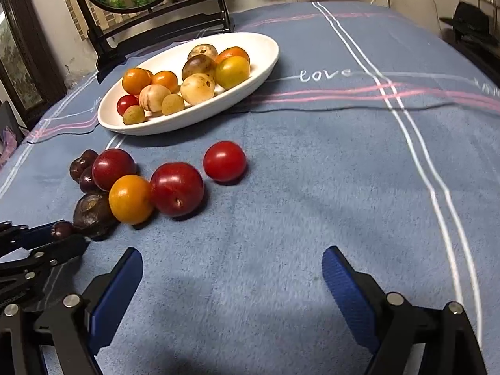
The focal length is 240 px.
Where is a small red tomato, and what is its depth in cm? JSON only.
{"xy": [225, 164], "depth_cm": 17.2}
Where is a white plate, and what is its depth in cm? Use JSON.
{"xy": [262, 48], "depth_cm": 29.4}
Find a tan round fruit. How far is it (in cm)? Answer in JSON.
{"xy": [196, 89], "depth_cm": 23.5}
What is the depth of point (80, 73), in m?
1.263
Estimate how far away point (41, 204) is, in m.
0.240
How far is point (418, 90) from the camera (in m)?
0.186
